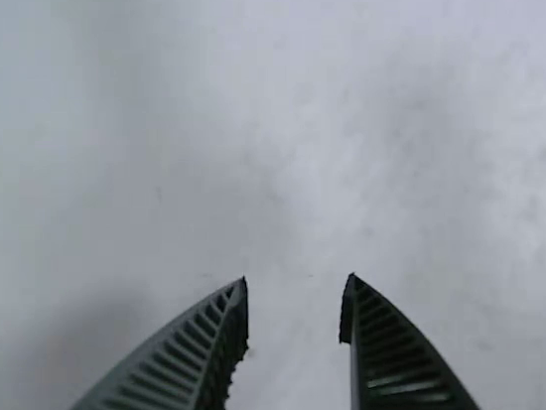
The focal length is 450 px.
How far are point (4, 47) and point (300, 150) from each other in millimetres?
116

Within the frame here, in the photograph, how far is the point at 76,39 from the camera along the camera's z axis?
165 millimetres

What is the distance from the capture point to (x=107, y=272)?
0.16 m

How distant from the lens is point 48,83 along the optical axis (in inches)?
6.45

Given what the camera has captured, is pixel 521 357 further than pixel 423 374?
Yes

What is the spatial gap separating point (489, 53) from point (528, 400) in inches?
4.79

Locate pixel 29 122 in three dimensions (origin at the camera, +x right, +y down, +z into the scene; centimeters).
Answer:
(-8.9, -3.0, 16.3)

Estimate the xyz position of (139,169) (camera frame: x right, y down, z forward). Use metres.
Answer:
(-0.048, -0.013, 0.161)

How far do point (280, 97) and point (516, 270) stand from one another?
0.335 ft

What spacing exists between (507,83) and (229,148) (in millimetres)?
102

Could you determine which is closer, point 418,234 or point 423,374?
point 423,374

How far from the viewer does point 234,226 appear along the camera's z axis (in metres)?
0.16

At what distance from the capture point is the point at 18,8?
0.17m

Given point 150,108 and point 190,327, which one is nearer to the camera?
point 190,327

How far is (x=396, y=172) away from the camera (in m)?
0.16

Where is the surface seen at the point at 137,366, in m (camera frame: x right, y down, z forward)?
(-0.028, 0.033, 0.093)

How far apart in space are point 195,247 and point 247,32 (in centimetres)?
8.0

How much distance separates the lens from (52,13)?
0.544ft

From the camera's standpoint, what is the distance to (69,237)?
160mm

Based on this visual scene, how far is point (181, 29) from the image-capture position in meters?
0.17

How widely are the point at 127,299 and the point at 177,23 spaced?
0.10 metres
